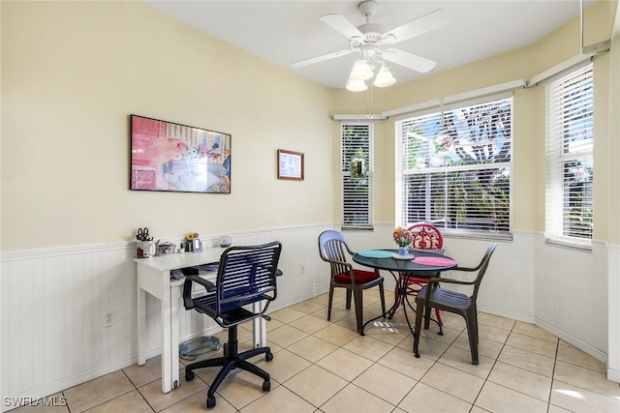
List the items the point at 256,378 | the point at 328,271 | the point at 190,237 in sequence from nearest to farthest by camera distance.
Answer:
1. the point at 256,378
2. the point at 190,237
3. the point at 328,271

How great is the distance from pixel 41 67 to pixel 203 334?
2434 mm

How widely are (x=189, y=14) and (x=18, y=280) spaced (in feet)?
7.72

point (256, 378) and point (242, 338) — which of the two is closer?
point (256, 378)

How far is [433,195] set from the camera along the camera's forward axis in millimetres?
3756

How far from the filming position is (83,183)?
6.75ft

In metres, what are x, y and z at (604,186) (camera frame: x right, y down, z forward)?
(2.35, -0.16, 2.30)

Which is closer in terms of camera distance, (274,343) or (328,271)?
(274,343)

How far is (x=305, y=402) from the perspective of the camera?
1838 mm

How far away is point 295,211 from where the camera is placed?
369 cm

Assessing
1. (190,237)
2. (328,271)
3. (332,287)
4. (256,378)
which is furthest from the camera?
(328,271)

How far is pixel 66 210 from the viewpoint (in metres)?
1.98

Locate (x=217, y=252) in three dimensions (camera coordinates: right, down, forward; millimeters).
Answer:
(-804, 404, 2504)

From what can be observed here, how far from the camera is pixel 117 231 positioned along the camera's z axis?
2221 millimetres

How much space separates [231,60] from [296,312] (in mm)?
2842

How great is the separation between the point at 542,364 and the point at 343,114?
3432 mm

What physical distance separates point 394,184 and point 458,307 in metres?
2.08

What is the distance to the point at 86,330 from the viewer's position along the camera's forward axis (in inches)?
81.6

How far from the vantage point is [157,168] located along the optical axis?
2.41 metres

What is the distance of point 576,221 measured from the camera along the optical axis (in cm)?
262

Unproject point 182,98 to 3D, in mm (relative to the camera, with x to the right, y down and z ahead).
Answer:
(-1141, -972, 2582)

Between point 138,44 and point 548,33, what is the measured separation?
3.72 meters

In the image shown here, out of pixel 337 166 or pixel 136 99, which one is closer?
pixel 136 99
